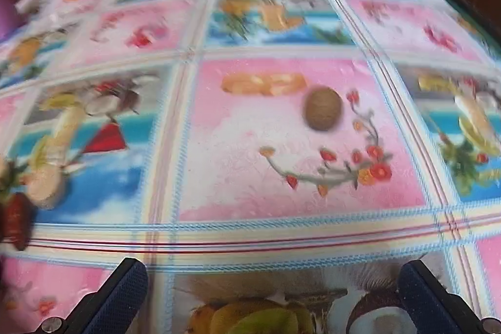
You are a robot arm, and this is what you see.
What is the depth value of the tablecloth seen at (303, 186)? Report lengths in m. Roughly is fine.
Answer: Roughly 0.14 m from the viewpoint.
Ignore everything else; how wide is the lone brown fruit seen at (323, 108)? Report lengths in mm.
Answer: Just about 25 mm.
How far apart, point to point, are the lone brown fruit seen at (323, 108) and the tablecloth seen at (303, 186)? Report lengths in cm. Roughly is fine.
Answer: roughly 6 cm
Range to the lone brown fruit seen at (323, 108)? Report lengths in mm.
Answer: That's 177 mm.
